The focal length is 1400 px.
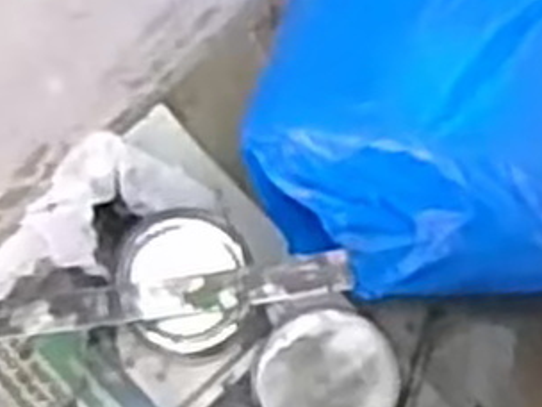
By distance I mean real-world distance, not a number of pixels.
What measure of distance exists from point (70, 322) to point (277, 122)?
146mm

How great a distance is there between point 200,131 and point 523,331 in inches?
8.14

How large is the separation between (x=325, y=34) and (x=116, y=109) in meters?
0.118

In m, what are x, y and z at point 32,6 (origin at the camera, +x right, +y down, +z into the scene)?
(-0.094, -0.079, 0.553)

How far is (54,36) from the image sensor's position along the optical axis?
1.957ft

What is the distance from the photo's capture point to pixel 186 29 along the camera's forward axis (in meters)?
0.735

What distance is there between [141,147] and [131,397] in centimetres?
13.8

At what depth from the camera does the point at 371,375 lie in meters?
0.766

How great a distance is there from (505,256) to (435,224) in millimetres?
37

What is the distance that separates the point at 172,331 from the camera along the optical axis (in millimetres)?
717

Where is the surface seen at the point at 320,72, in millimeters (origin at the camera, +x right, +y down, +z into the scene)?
(23, -64, 696)

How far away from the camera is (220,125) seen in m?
0.801

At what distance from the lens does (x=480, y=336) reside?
2.536 feet

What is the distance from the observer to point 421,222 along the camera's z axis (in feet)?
2.348

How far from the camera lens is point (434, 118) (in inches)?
26.16

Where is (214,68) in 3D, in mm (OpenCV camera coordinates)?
(-32, -77, 805)

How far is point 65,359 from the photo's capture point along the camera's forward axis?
77.2 centimetres
